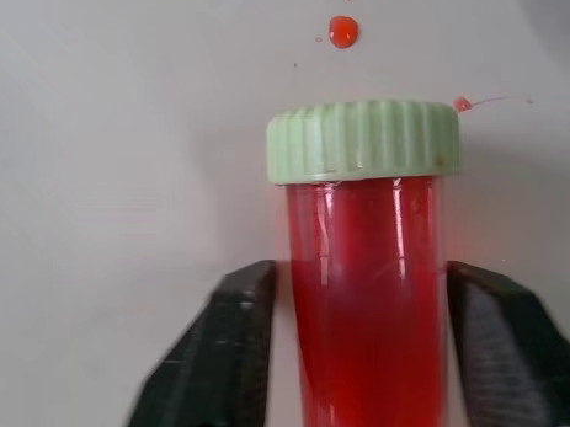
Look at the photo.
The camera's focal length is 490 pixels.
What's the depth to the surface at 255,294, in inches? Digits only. 3.4
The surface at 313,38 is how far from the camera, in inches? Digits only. 4.1
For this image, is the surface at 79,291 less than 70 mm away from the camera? no
